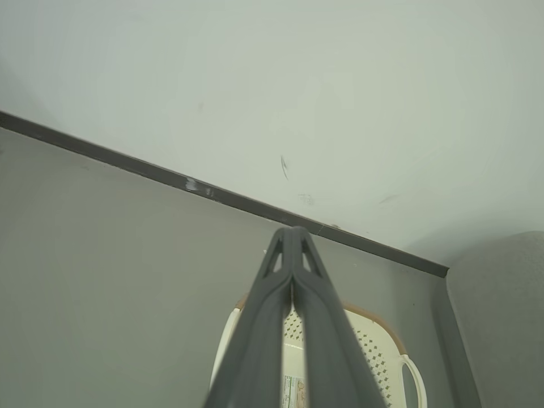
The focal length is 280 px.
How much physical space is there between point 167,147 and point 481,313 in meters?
0.77

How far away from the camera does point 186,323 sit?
0.51m

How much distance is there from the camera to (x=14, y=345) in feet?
1.36

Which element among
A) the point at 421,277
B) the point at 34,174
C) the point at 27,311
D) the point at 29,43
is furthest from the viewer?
the point at 421,277

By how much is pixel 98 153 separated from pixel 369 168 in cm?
65.7

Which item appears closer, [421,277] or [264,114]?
[264,114]

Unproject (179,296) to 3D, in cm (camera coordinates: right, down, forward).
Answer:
(-17.9, 18.2, 54.5)

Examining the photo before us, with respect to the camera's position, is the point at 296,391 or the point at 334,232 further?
the point at 334,232

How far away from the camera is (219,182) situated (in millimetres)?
711

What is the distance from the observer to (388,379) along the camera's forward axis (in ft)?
1.40

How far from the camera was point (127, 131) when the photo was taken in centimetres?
65.7

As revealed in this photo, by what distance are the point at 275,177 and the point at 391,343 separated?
42.7 centimetres

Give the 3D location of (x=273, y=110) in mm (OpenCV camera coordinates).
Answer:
(5, -184, 554)

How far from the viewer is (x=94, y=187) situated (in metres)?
0.66

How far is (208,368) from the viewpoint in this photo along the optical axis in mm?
469

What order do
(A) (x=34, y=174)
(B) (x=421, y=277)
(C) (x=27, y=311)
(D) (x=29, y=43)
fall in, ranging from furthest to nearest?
(B) (x=421, y=277) → (A) (x=34, y=174) → (D) (x=29, y=43) → (C) (x=27, y=311)

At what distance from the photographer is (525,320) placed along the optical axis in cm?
41.3

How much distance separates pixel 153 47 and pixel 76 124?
300 mm

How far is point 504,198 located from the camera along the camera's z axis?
1.891ft

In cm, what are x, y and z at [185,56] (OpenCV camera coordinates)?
(-15.5, -26.6, 51.6)

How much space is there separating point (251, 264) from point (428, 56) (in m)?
0.54

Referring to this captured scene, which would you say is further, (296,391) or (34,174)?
(34,174)

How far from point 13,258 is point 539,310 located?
0.93 metres
